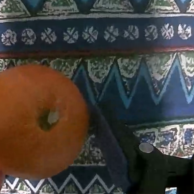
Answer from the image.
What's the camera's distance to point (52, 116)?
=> Roughly 9.0 centimetres
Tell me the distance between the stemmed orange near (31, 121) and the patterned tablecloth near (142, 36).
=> Roughly 9.5 centimetres
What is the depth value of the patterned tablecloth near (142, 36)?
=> Roughly 13.9 centimetres
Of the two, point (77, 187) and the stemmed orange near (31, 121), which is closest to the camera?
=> The stemmed orange near (31, 121)
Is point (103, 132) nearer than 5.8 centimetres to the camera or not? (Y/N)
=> N
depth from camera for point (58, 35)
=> Roughly 13.3 centimetres
